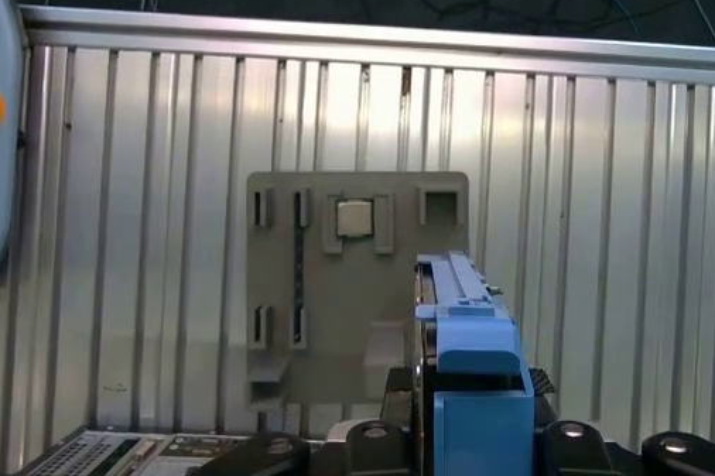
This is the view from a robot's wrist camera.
> Distance from the disk at (467, 318) to the square chip at (353, 218)? Measure in centimetres.
That's roughly 39.1 centimeters.
> How wide does the square chip measure? Measure in centimetres.
roughly 3.2 centimeters
> Given the disk and the square chip, return the one closer to the camera.
The closer one is the disk.
